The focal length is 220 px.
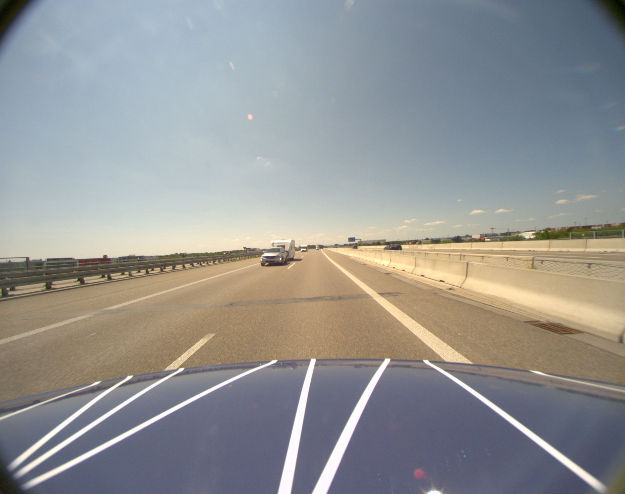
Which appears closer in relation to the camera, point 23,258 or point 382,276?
point 382,276

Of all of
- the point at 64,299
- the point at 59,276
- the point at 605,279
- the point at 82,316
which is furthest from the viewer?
the point at 59,276

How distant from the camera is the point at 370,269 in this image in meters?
14.5

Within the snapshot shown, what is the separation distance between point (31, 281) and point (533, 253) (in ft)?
124

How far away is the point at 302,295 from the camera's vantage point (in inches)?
299

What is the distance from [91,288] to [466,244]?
45.3 meters

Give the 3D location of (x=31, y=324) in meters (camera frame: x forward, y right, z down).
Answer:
(5.37, -6.92, 1.84)

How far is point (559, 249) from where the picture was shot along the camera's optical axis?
22715 millimetres

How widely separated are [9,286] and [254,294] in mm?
9041

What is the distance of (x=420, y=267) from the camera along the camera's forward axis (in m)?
9.59

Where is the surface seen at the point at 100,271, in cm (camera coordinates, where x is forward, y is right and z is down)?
(1367, -1328, 135)

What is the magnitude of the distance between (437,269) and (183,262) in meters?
18.7

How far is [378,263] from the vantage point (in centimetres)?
1602

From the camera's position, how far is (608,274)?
5085 mm

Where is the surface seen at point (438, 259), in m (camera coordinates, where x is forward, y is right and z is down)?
(12.35, 7.05, 0.54)

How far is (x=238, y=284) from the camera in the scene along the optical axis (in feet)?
33.4

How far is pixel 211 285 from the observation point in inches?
396

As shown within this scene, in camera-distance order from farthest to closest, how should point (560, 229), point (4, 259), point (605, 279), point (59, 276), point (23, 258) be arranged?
point (560, 229) → point (23, 258) → point (4, 259) → point (59, 276) → point (605, 279)

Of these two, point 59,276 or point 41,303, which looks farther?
point 59,276

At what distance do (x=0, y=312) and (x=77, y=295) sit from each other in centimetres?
228

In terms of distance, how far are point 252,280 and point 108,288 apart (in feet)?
21.6

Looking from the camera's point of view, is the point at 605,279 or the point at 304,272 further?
the point at 304,272

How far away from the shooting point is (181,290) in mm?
9126
